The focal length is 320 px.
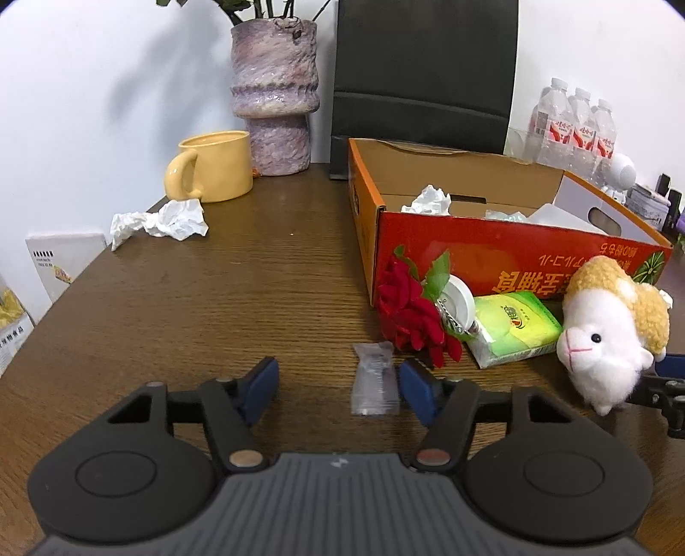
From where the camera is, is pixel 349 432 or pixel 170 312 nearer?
pixel 349 432

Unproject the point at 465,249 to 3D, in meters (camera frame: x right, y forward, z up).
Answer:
(0.075, 0.182, 0.023)

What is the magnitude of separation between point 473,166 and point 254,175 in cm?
30.7

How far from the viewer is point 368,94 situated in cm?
37.3

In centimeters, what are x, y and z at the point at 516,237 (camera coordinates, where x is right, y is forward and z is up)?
(11.0, 17.8, 3.1)

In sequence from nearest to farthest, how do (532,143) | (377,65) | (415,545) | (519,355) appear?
(415,545) < (519,355) < (377,65) < (532,143)

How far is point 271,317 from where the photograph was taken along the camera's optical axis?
0.205m

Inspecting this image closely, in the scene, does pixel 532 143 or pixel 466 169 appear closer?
pixel 466 169

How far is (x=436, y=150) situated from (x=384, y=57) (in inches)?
5.89

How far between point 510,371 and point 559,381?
37 millimetres

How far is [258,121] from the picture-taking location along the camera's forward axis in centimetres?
40.1

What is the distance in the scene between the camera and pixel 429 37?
1.052 feet

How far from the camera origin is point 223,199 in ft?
1.205

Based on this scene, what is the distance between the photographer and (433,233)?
0.174 m

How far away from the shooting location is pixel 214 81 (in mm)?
449

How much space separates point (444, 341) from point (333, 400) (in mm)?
64

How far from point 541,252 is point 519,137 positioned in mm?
414

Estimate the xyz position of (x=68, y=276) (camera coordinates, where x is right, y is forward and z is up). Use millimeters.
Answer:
(-822, 700, 31)

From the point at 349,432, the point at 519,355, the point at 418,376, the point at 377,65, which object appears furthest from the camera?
the point at 377,65

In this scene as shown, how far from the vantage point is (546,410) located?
75 mm

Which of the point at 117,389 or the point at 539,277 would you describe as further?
the point at 539,277

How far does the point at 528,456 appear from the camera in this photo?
53 mm

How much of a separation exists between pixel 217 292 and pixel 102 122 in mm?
605
